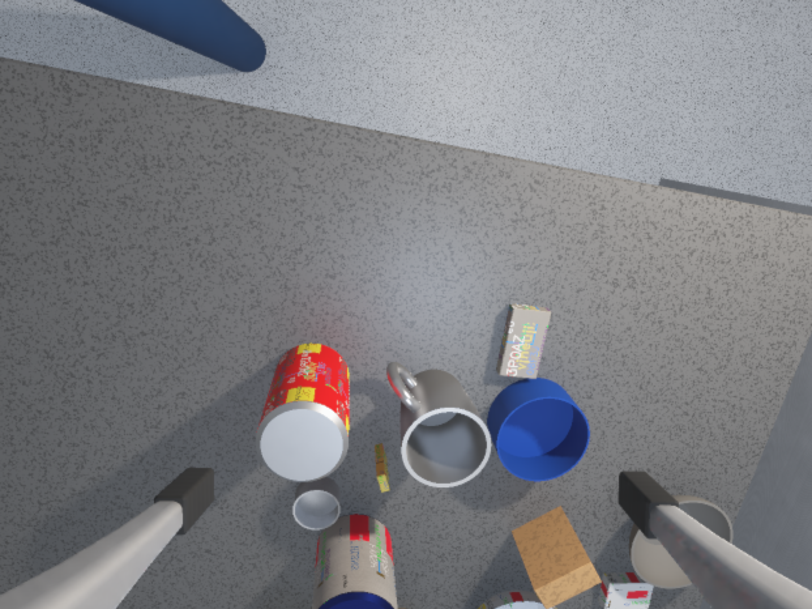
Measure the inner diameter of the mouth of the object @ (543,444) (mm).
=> 83
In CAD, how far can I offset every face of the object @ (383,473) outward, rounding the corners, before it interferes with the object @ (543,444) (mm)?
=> 101
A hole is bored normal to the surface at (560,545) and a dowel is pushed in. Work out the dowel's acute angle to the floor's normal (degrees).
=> 90
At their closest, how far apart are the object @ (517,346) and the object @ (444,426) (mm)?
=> 34
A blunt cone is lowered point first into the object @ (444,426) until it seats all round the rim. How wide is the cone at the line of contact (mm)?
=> 65
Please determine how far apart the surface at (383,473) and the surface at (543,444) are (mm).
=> 168
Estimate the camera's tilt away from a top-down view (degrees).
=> 18
